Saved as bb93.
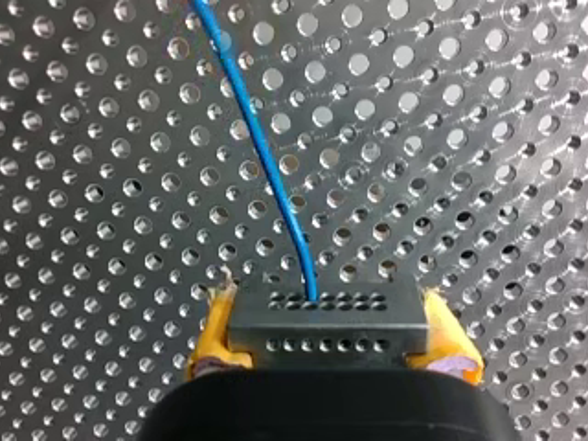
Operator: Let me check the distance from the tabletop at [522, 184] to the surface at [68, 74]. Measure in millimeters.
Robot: 220 mm
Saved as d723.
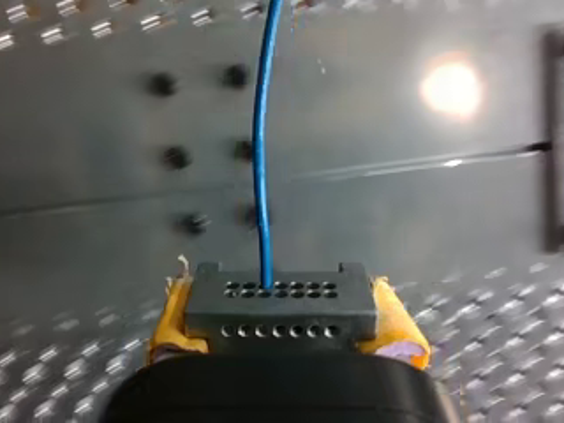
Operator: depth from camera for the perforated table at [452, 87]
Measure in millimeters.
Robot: It's roughly 225 mm from the lens.
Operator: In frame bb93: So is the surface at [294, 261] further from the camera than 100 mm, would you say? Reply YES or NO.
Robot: YES
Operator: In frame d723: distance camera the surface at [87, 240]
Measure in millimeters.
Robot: It's 233 mm away.
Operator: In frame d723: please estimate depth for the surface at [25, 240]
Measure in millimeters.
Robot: That's 232 mm.
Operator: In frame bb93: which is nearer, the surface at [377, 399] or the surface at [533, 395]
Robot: The surface at [377, 399] is closest.
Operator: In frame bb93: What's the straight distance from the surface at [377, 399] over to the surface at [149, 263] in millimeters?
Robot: ~235 mm
